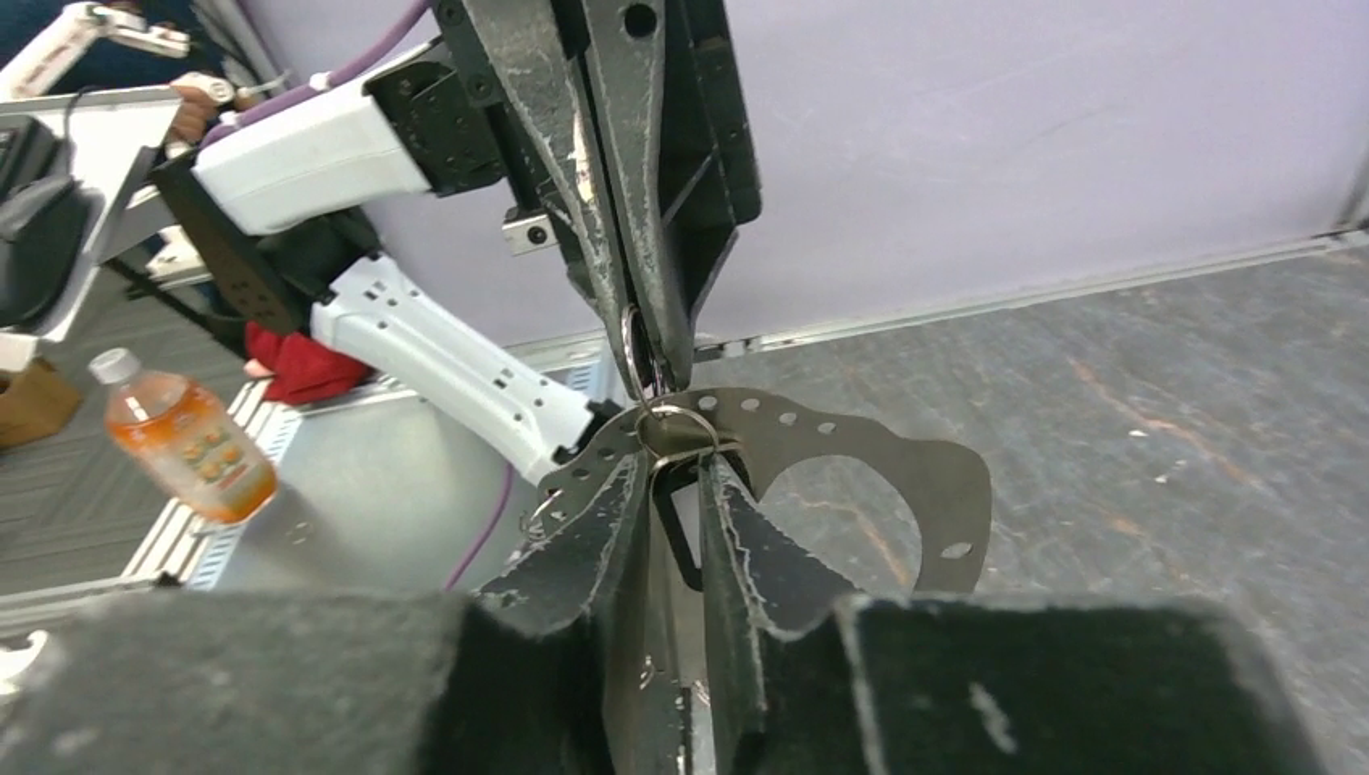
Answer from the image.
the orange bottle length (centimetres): 19.8
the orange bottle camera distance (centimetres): 63.1
